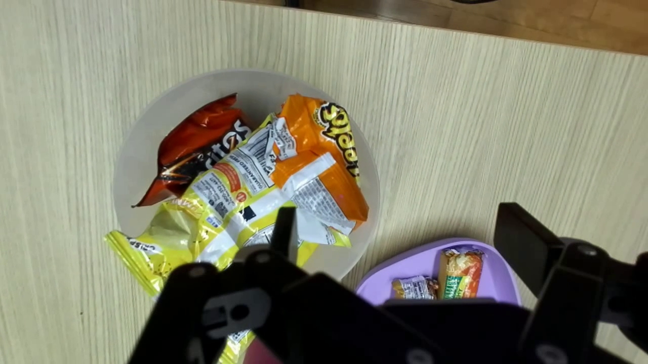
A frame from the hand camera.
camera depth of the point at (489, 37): 34.2 cm
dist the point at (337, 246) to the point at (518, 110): 22.6 cm
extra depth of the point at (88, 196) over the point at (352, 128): 8.4 cm
